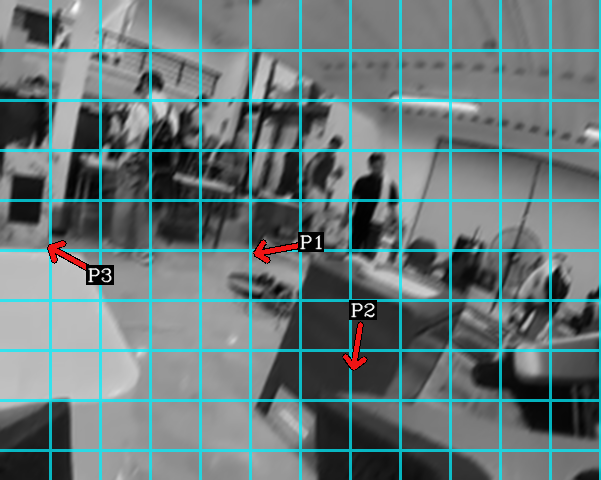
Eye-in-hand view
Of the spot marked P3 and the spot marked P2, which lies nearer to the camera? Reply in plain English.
The spot marked P2 is the nearer one.
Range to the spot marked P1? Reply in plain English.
Maybe 14.0ft.
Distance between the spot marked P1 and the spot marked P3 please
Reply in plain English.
About 8.5ft apart.
